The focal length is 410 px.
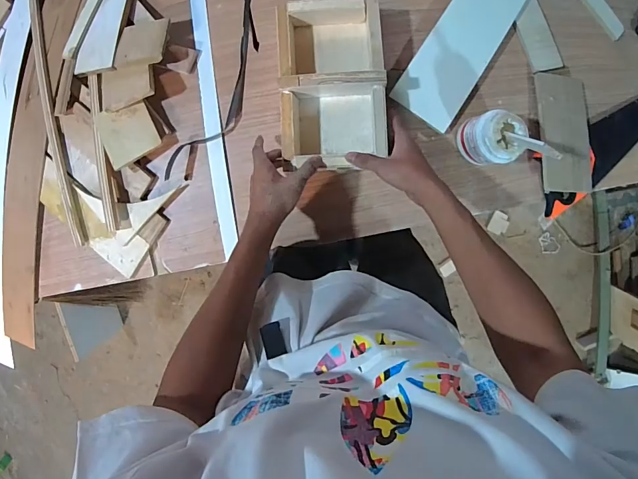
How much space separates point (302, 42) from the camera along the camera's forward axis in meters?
0.61

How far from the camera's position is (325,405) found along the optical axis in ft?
1.01

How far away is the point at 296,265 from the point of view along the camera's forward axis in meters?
1.55

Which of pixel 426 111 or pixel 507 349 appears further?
pixel 426 111

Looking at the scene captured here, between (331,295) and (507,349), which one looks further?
(331,295)

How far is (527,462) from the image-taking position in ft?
0.68

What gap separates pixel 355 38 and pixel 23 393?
2.13 meters

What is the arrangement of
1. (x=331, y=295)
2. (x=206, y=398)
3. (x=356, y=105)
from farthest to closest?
1. (x=356, y=105)
2. (x=331, y=295)
3. (x=206, y=398)

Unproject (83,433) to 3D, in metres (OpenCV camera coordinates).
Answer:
(-0.208, 0.175, 0.291)

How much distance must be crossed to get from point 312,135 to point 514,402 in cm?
48.3

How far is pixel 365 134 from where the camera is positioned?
609 millimetres

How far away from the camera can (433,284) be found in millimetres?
652

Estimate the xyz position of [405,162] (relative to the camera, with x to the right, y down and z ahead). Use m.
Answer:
(0.110, -0.097, 0.504)

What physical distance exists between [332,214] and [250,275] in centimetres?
23.0

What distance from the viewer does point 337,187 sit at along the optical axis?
65.6cm

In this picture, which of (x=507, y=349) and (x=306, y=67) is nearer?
(x=507, y=349)

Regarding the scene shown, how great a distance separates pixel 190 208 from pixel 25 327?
1.552 feet

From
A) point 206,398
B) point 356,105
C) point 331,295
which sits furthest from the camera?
point 356,105

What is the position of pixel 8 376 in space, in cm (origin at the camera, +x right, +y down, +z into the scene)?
(-153.4, 68.5, 151.4)

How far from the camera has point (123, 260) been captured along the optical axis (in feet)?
2.20

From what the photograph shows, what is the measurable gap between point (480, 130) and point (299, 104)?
0.910 ft

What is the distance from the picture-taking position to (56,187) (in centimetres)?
64.4

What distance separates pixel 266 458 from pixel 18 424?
229.1 centimetres
